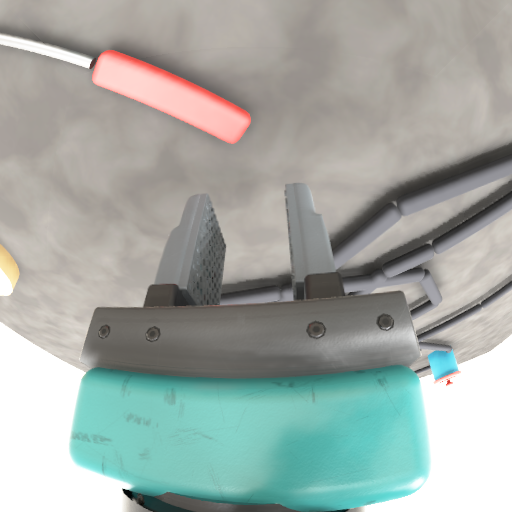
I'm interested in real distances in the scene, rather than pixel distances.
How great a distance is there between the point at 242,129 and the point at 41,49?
0.124 metres

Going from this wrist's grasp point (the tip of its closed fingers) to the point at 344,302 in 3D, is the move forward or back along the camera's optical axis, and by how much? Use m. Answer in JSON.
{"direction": "back", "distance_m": 0.065}

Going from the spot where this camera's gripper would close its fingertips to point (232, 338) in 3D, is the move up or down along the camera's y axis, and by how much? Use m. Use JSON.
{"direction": "down", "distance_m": 0.039}

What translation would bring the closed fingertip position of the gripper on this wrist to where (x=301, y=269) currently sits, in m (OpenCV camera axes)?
(0.016, 0.023, -0.047)

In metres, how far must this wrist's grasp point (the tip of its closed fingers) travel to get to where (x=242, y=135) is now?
0.053

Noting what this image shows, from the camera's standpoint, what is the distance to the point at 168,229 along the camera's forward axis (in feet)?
0.646

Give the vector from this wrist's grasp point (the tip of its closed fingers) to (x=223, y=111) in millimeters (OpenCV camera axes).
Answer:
(-15, -54, -10)

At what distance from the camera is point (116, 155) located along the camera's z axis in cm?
14.5

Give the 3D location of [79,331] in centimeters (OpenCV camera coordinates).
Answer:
(-27.7, 11.9, 34.4)

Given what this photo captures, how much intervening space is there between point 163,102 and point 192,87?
1.6cm

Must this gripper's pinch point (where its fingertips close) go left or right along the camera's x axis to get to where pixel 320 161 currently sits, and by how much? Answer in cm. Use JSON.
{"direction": "right", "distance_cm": 4.3}

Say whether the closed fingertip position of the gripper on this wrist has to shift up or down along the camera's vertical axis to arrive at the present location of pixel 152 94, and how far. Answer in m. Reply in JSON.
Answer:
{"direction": "up", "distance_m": 0.061}

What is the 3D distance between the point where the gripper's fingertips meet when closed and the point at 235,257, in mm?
99

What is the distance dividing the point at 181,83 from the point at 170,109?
0.048 feet

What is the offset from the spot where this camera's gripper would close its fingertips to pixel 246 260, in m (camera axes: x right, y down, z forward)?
(-0.006, 0.022, 0.100)

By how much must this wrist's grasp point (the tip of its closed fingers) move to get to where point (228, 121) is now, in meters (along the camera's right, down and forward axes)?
(-0.012, -0.050, -0.006)

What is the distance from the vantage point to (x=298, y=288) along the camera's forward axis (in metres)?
0.083

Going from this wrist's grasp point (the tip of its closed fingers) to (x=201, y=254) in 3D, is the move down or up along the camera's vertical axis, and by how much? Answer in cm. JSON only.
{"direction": "down", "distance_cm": 1.8}

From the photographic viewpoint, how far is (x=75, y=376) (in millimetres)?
1691

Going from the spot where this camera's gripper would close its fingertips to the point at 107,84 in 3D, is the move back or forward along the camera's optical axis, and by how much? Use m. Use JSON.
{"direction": "back", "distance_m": 0.030}
